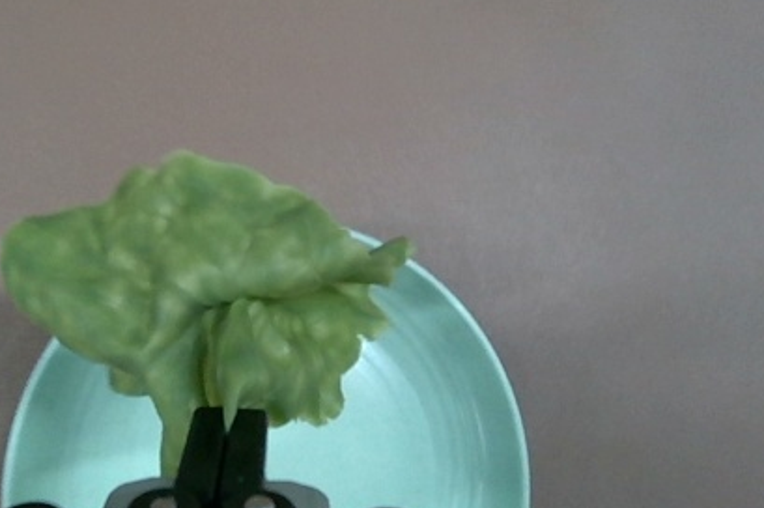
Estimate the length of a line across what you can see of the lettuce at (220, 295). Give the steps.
Real size ≈ 6.5 cm
Edges: (161, 162), (278, 425)
Size in the image = √((278 - 161)² + (425 - 162)²) = 288 px
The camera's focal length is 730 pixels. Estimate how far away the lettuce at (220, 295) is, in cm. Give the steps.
Distance from the camera = focal length × real size / size in the image = 730 × 6.5 / 288 = 16.5 cm
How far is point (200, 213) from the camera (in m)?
0.16
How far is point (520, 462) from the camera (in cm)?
27.1
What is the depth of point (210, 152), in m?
0.31
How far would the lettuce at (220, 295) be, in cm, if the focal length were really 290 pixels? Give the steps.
Distance from the camera = focal length × real size / size in the image = 290 × 6.5 / 288 = 6.5 cm
